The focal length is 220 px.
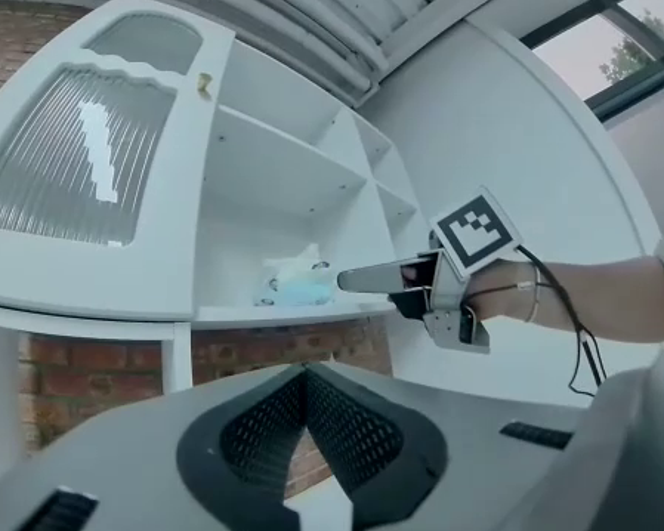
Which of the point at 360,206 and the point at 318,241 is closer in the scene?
the point at 360,206

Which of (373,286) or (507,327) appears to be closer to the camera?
(373,286)

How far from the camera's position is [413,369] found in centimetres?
73.2

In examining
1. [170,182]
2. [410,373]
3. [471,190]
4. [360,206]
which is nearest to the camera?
[170,182]

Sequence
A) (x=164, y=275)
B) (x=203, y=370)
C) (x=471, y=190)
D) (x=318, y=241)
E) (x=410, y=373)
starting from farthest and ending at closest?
1. (x=471, y=190)
2. (x=410, y=373)
3. (x=318, y=241)
4. (x=203, y=370)
5. (x=164, y=275)

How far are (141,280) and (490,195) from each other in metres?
0.322

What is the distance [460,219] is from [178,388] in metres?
0.299

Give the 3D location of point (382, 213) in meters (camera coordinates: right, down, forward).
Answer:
(0.125, -0.126, 0.538)

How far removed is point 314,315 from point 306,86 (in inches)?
25.17

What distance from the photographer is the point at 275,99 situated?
1.811 ft

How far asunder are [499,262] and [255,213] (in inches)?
21.48

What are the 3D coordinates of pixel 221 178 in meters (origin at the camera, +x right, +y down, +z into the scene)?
(-0.244, -0.194, 0.437)

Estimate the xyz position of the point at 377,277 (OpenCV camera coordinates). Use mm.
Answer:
(52, 14, 253)

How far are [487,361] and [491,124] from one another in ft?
3.417

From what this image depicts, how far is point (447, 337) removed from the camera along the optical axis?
0.214 meters

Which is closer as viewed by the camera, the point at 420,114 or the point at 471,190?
the point at 471,190

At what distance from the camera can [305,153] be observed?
0.419 meters

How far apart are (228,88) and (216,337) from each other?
26.33 inches

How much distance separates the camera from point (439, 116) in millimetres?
1001

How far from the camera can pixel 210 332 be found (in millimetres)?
466

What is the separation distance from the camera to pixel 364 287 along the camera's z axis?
0.873ft

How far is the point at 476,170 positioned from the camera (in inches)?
34.79

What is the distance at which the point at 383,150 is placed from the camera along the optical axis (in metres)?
0.842
